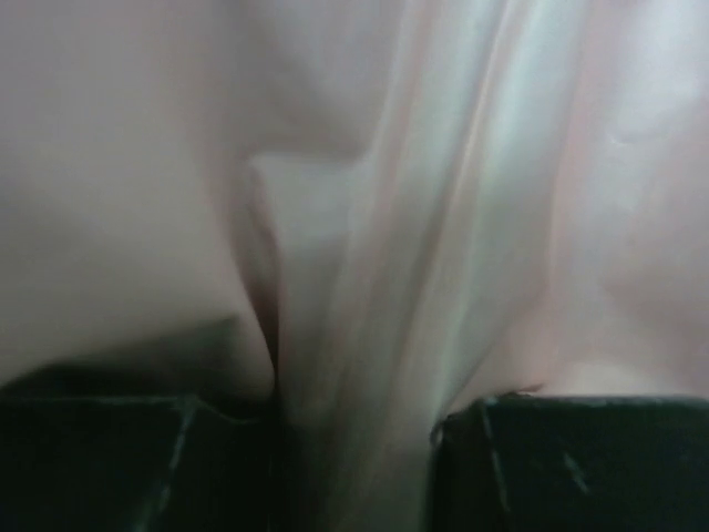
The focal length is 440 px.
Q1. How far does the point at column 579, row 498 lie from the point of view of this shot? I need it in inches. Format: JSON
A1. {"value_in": 1.2}

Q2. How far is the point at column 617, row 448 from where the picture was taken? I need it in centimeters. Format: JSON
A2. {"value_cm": 3.2}

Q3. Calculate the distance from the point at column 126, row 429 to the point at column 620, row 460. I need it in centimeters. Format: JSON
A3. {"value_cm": 3.8}

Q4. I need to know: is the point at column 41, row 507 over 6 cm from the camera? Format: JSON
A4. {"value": false}

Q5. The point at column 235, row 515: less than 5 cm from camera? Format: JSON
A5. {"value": true}

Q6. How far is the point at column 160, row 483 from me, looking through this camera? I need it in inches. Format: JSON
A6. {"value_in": 1.2}

